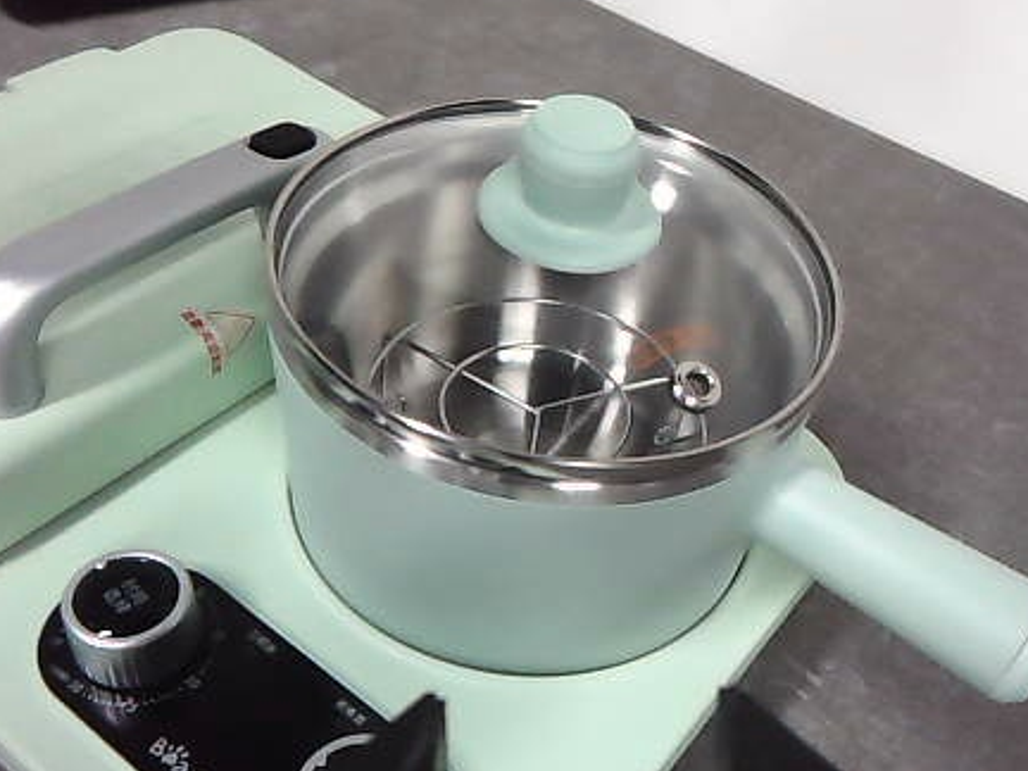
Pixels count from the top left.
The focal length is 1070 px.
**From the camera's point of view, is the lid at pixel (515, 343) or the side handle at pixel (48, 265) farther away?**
the lid

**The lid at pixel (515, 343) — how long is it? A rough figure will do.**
153mm

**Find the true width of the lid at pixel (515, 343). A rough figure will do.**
100mm

